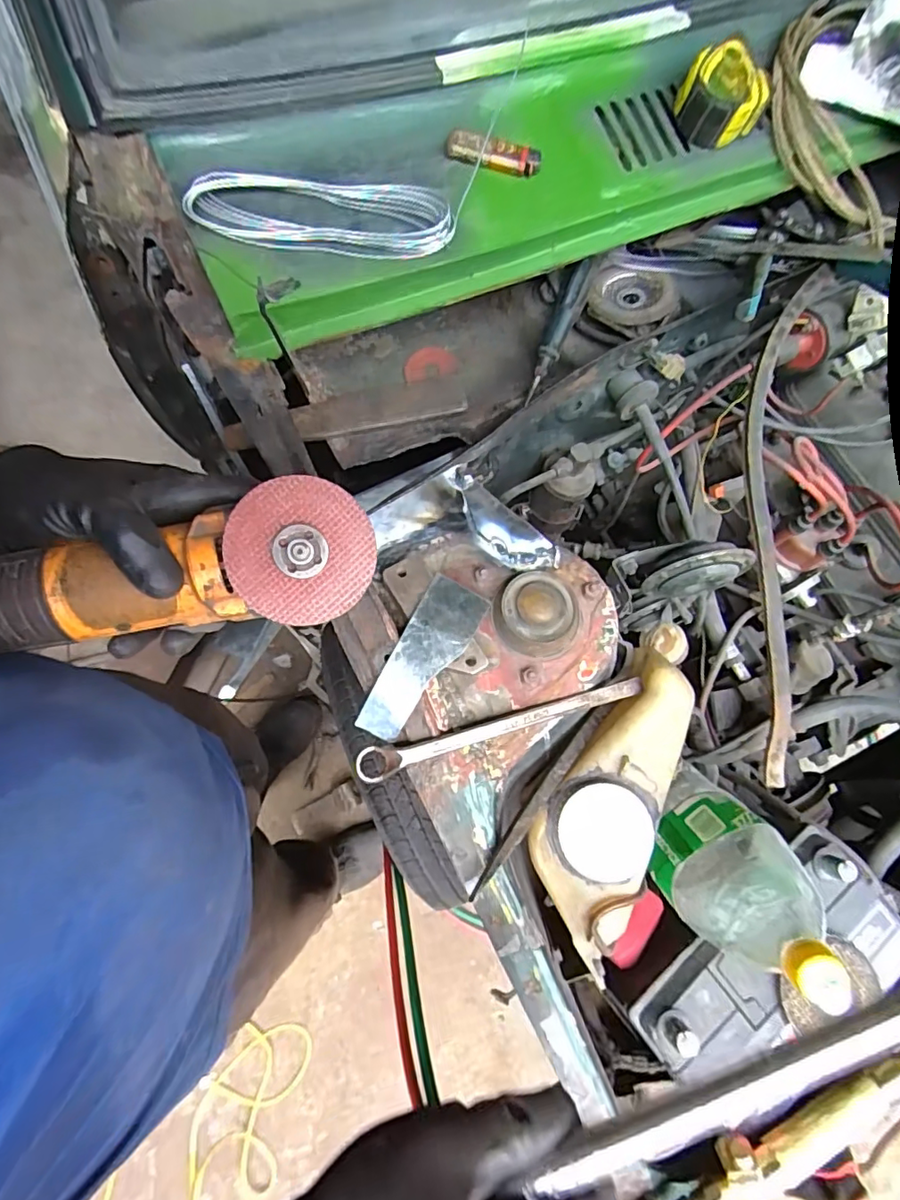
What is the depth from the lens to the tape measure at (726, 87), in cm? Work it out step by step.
Edge pixels: (723, 40), (723, 147)
True size parallel to the image plane ≈ 9.1 cm
Size in pixels = 147 − 40 = 107 px
Focal length ≈ 560 px
Distance = focal length × true size ÷ size in pixels = 560 × 9.1 ÷ 107 = 47.6 cm
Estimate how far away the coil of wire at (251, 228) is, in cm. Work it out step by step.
Edge pixels: (181, 206), (455, 226)
True size parallel to the image plane ≈ 22.4 cm
Size in pixels = √((455 − 181)² + (226 − 206)²) = 275 px
Distance = focal length × true size ÷ size in pixels = 560 × 22.4 ÷ 275 = 45.6 cm
